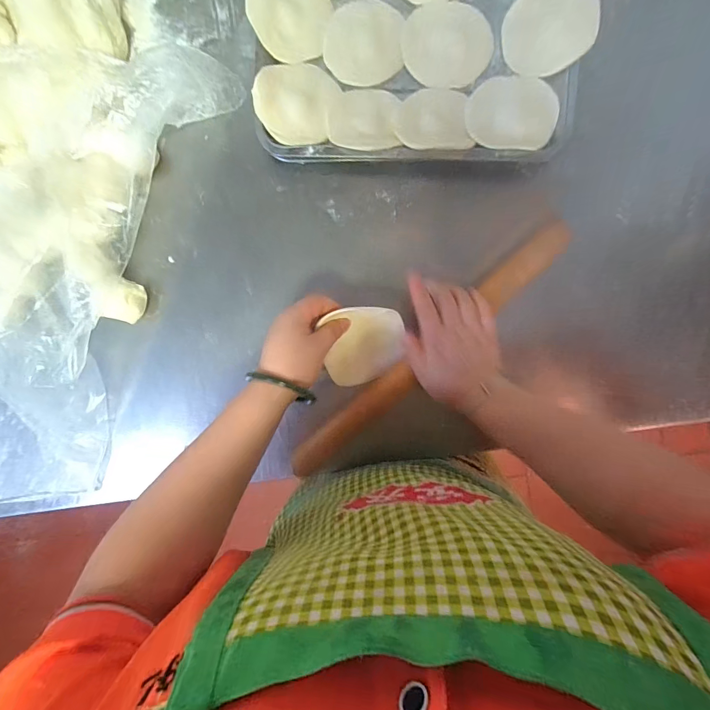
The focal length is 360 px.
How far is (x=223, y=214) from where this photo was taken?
0.432 metres

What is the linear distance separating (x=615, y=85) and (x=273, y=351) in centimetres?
47.9

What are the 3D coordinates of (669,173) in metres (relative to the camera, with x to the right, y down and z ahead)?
(0.355, -0.205, 0.408)

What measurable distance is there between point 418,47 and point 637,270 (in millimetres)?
354

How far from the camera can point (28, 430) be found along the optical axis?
45.3 centimetres

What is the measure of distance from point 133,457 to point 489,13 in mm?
663

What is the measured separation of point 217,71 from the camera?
41.4 cm

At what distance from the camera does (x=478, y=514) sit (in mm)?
234

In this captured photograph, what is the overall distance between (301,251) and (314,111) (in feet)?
0.500

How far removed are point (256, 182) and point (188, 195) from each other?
0.084 m

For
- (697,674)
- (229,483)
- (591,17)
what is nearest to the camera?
(697,674)

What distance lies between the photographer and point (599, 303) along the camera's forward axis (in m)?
0.417

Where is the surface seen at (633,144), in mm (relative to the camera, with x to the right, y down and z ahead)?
(313, -236, 406)

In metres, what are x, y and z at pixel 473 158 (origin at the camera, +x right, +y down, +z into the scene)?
(0.127, -0.210, 0.388)

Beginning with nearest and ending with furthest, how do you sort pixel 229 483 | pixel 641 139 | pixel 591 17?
pixel 229 483, pixel 591 17, pixel 641 139

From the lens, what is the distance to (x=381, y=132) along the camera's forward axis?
395 millimetres

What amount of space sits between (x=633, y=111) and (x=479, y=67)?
17.9cm

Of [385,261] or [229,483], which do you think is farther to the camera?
[385,261]

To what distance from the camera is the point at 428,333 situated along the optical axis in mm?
365

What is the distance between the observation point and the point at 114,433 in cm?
45.2

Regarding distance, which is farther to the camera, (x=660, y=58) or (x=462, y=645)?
(x=660, y=58)

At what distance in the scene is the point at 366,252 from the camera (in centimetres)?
42.8
